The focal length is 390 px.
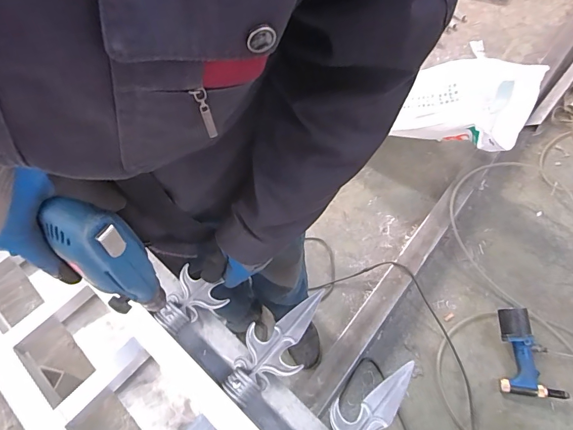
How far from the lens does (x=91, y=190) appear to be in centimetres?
34.9

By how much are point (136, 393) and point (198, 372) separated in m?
0.093

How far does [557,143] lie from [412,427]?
1.150 meters

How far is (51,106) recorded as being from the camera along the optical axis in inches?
7.42

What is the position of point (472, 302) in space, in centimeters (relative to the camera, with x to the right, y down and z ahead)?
(58.9, 27.5, 118.0)

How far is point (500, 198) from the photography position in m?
1.347

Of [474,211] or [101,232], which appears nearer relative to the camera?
[101,232]

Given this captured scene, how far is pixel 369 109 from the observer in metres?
0.365

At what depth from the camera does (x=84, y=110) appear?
0.198 meters

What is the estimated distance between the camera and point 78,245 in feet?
1.096

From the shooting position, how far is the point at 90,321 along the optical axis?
1.838ft

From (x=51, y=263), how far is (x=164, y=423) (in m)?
0.241

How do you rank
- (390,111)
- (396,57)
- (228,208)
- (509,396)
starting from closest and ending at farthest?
(396,57) → (390,111) → (228,208) → (509,396)

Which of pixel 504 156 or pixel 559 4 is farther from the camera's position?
pixel 559 4

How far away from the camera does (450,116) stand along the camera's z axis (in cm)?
118.9

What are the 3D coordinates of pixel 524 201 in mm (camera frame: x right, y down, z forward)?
(854, -48, 1326)

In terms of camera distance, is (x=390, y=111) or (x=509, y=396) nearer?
(x=390, y=111)

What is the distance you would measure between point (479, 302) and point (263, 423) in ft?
3.130

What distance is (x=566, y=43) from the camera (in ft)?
5.283

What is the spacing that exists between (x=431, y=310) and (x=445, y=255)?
21.3cm

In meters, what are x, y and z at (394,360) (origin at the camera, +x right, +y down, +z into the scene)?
(0.318, 0.427, 1.111)

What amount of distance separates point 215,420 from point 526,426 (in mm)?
972

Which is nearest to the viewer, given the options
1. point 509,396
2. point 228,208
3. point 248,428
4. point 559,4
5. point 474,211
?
point 248,428
